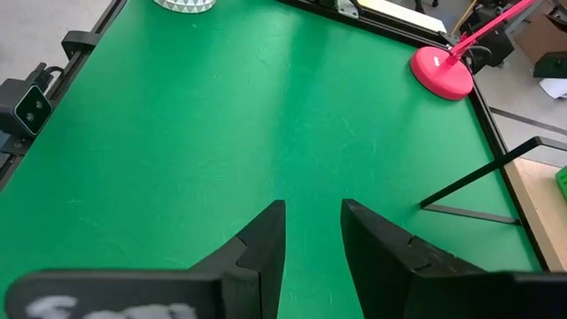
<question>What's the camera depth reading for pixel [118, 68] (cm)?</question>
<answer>39.7 cm</answer>
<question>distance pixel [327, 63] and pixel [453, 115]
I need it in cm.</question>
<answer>27.5 cm</answer>
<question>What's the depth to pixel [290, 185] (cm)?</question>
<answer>37.9 cm</answer>
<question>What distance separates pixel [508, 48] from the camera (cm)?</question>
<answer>246.2 cm</answer>
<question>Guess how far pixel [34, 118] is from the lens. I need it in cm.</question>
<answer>30.8 cm</answer>
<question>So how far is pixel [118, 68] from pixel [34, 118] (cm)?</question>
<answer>12.7 cm</answer>
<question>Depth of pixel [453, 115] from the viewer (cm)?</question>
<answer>57.4 cm</answer>
